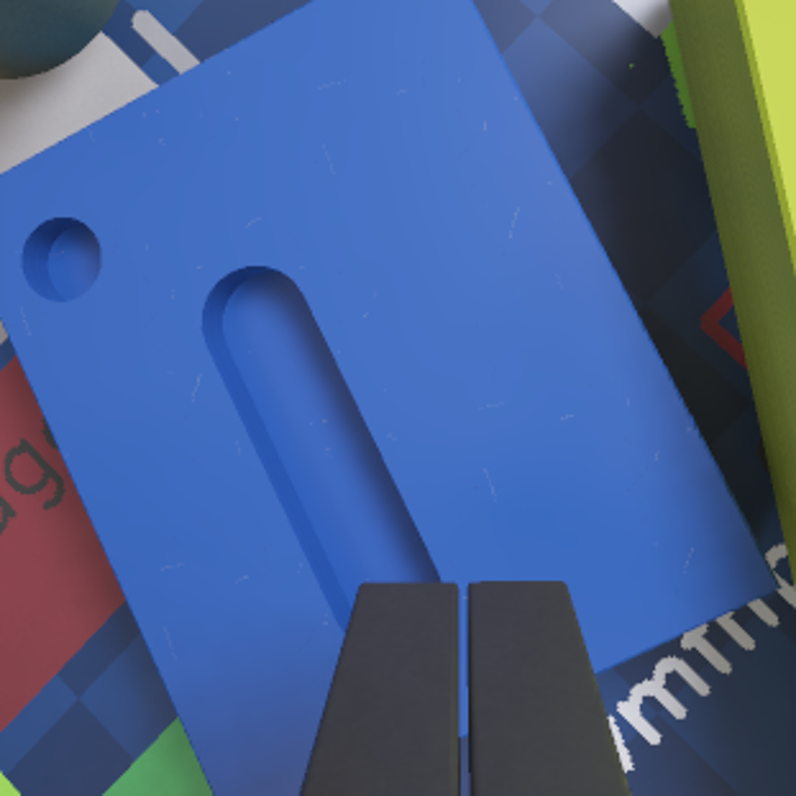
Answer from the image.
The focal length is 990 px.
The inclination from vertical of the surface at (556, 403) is 90 degrees.
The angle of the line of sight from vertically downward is 11 degrees.
